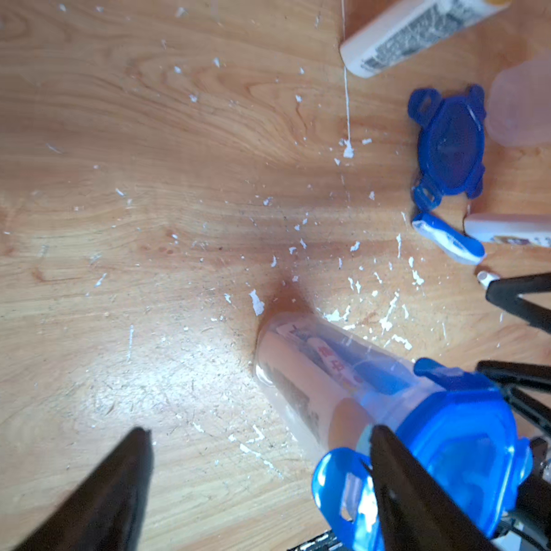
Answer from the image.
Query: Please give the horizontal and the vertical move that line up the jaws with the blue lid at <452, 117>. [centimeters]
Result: Move 18.0 cm right and 7.4 cm up to align with the blue lid at <452, 117>.
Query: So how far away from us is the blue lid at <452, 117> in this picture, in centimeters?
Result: Looks like 28.8 cm.
